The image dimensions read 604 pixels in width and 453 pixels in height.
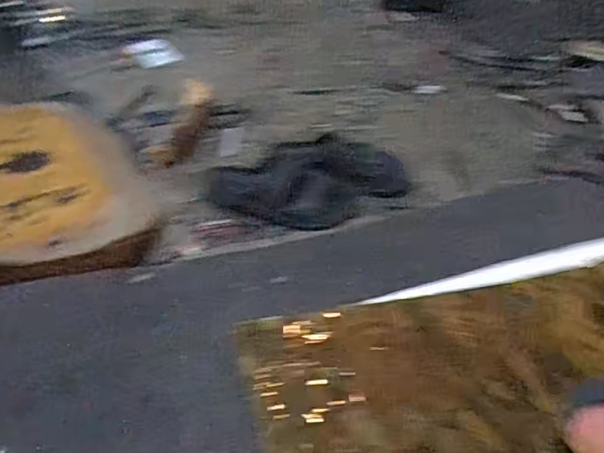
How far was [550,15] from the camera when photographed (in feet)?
4.761

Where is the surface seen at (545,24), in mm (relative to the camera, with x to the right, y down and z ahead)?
(637, -528, 1451)

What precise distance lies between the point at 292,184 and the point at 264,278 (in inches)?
8.11

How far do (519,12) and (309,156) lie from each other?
31.76 inches

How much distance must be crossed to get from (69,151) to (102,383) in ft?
1.447

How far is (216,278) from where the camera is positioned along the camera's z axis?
91.5 centimetres

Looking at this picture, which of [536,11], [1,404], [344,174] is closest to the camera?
[1,404]

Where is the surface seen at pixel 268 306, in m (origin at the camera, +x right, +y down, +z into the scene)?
(-0.057, 0.134, 0.920)

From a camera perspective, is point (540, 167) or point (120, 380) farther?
point (540, 167)

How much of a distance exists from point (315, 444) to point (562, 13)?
4.314ft

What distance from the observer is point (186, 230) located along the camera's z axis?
37.21 inches

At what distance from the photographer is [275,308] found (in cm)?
92.3

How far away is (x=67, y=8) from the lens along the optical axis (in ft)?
5.019

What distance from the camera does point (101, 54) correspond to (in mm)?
1437

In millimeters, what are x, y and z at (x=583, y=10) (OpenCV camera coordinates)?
(726, -555, 1427)

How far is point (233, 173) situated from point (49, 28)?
80.8cm

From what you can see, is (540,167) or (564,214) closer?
(564,214)

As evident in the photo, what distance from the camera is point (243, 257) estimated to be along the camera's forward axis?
957 mm

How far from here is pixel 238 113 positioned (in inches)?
49.34

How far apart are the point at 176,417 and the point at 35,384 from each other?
0.177 m

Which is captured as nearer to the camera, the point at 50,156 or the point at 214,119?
the point at 50,156

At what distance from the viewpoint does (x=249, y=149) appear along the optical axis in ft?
3.451

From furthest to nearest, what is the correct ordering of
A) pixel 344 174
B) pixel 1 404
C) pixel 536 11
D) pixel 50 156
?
1. pixel 536 11
2. pixel 344 174
3. pixel 50 156
4. pixel 1 404
